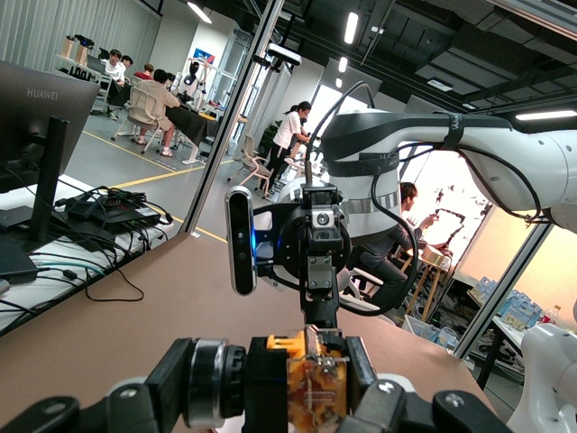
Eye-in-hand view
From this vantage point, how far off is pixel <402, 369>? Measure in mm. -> 1133 mm
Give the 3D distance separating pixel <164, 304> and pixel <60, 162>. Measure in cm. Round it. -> 47 cm
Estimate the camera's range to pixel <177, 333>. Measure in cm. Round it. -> 84 cm
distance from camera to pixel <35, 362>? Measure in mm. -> 611 mm
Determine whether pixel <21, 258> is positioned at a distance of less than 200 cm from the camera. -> yes
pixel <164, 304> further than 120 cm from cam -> no
